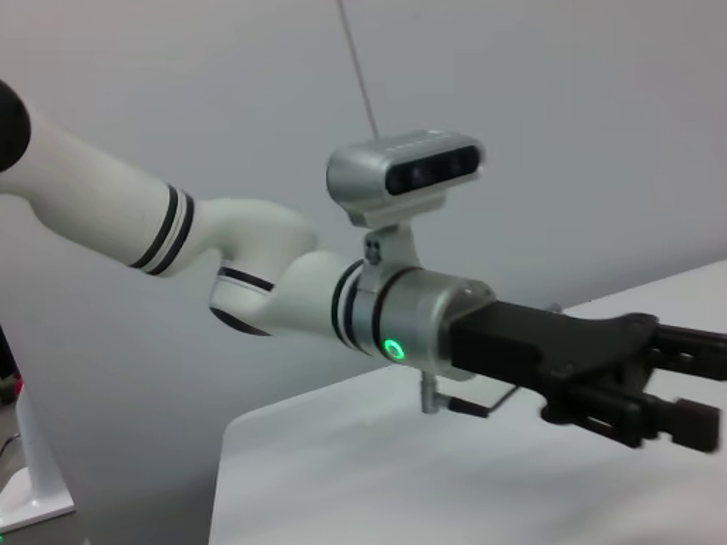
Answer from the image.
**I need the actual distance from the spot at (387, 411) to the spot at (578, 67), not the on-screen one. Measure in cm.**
40.7 cm

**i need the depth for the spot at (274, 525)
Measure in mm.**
595 mm

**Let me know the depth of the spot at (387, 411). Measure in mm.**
738 mm

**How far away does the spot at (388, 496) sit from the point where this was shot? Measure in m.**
0.590 m

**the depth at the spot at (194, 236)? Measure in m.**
0.563 m

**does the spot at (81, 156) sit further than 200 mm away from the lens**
yes

